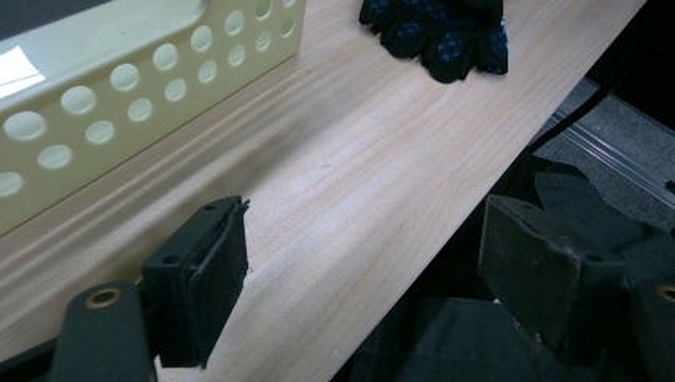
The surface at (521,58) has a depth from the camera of 8.5 in.
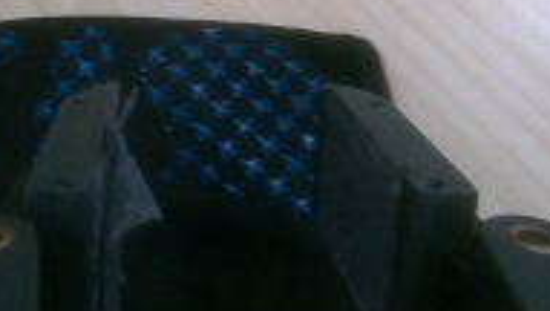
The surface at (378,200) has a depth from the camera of 3.2 in.
